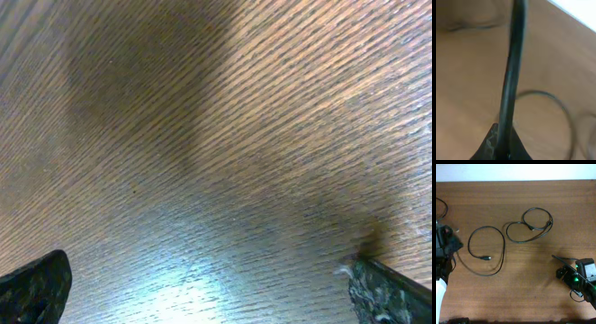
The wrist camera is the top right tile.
Operator: How far into the scene is point [525, 153], counting from the camera?
Robot: 6.1 cm.
Operator: Measure how much further back point [548, 26] is relative to point [557, 124].
Robot: 8.6 cm.
Operator: Point [543, 13] — depth?
Robot: 43.0 cm.
Operator: how far point [557, 124] from point [548, 26]
Robot: 26.7 cm.
